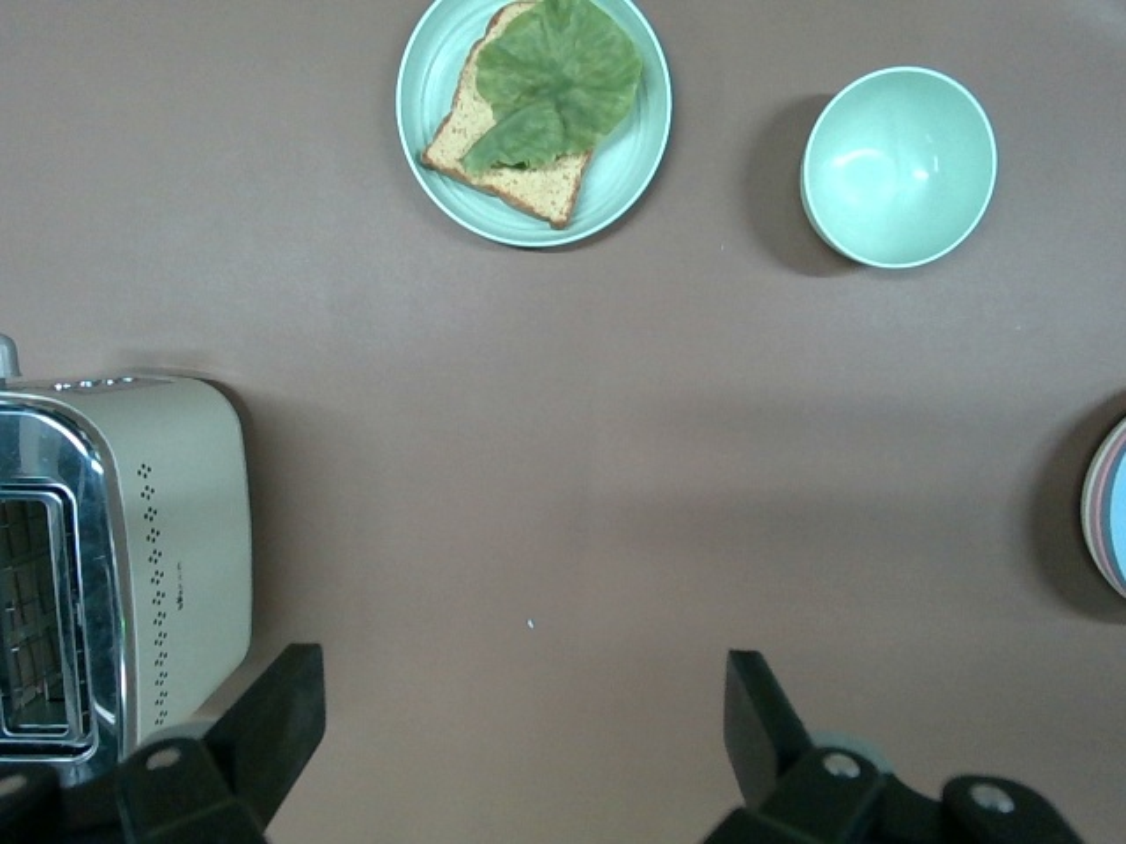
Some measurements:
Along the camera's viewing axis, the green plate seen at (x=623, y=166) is 51 centimetres out.
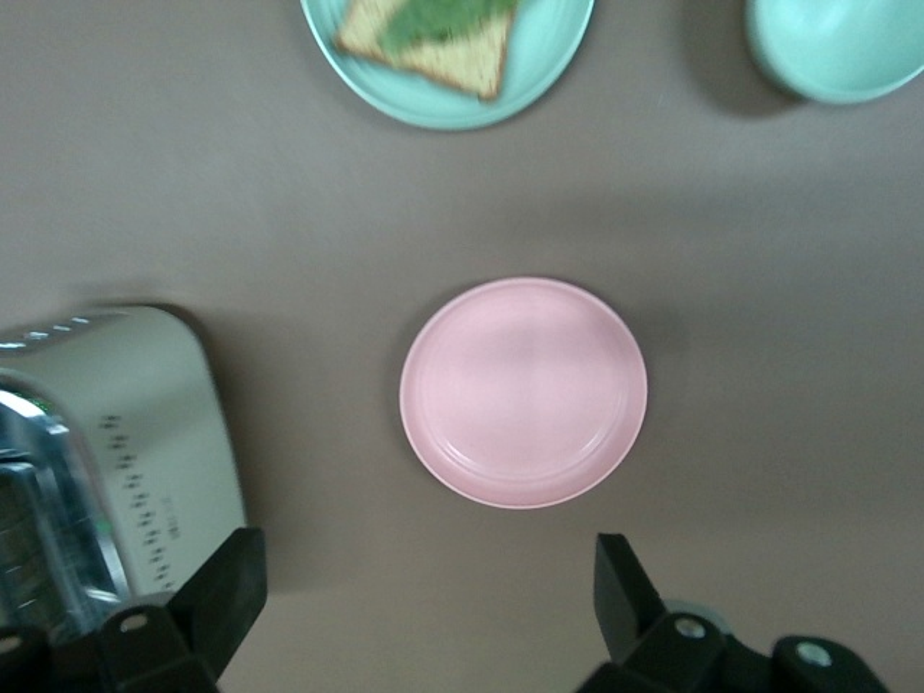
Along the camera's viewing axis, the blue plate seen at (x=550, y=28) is 38 centimetres out.
